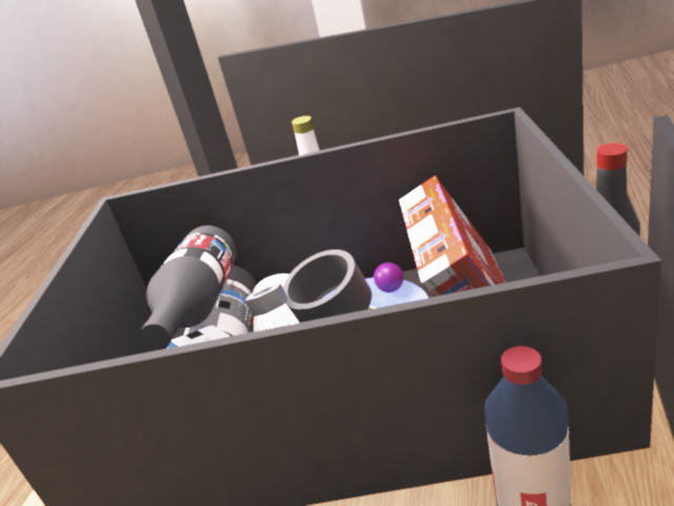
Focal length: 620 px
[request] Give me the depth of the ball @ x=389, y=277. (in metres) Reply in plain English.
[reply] Roughly 0.861 m.
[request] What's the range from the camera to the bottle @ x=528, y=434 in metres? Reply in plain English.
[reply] Estimated at 0.489 m.
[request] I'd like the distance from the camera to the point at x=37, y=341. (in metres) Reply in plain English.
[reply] It's roughly 0.648 m from the lens.
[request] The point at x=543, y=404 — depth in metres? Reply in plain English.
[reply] The camera is 0.489 m from the point at x=543, y=404.
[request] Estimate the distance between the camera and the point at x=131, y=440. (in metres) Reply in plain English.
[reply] The camera is 0.579 m from the point at x=131, y=440.
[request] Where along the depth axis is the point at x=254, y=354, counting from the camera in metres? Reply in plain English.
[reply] 0.531 m from the camera.
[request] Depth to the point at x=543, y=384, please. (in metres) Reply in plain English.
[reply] It's roughly 0.494 m from the lens.
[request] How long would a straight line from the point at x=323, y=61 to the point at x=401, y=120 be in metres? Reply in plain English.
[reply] 0.204 m or so.
